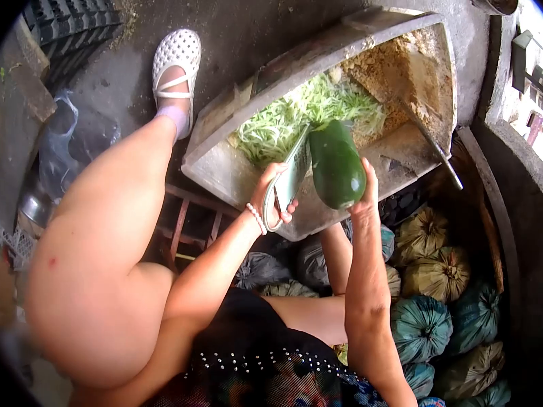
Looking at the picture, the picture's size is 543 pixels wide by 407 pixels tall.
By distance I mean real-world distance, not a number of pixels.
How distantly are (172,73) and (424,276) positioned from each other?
106.8cm

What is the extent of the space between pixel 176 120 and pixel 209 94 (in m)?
0.120

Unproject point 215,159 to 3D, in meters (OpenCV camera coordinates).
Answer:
(-0.104, -0.080, 0.373)

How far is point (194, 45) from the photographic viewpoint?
26.6cm

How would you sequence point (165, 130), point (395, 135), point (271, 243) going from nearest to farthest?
point (165, 130) < point (395, 135) < point (271, 243)

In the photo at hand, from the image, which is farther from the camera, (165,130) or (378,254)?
(378,254)

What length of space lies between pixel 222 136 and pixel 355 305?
0.340 m

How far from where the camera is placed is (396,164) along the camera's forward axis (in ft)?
1.490

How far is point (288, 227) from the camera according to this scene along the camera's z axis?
526mm

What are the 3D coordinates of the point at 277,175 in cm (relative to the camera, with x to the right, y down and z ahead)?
(1.0, -4.6, 33.9)

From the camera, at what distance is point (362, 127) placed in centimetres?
47.9

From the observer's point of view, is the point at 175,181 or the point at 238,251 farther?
the point at 175,181

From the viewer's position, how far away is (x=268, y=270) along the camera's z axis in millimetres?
908

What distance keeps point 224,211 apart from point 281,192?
29.1 cm

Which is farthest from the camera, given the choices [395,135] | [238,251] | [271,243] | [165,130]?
[271,243]

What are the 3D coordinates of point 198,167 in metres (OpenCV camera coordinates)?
(-0.119, -0.058, 0.322)

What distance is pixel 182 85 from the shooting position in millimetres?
305

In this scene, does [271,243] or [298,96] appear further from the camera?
[271,243]

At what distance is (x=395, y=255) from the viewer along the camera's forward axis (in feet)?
2.919

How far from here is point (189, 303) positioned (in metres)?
0.233

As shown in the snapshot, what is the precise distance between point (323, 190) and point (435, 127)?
0.343 m

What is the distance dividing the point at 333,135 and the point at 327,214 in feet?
0.687

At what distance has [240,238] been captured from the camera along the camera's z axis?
1.019 ft
